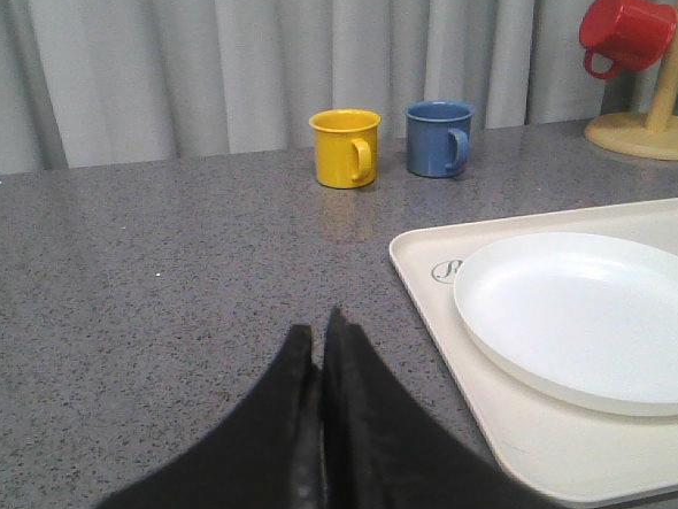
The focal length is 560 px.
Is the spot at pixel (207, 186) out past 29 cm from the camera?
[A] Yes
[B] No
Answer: A
